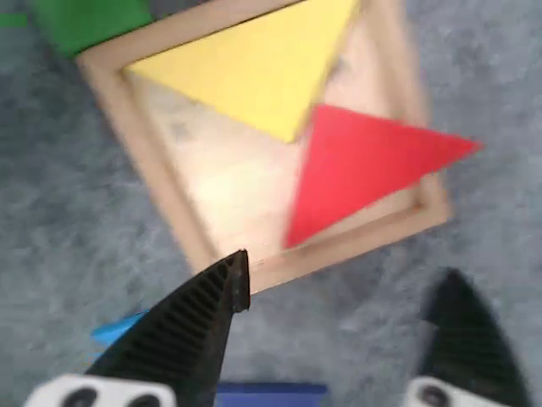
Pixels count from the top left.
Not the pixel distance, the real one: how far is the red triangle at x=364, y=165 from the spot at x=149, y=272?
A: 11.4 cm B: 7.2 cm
A
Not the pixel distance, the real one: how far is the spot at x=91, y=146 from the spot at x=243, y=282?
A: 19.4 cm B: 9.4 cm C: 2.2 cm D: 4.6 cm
B
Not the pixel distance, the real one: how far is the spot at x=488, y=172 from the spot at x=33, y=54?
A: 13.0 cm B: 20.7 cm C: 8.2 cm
B
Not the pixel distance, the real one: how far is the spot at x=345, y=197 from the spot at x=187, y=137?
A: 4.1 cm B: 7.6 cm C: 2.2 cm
B
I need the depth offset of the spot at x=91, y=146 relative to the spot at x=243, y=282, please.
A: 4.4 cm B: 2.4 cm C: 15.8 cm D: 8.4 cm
A
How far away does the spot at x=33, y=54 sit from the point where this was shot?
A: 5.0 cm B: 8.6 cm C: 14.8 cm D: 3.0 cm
C
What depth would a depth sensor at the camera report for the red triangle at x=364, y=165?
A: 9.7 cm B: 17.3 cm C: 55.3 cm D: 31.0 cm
B
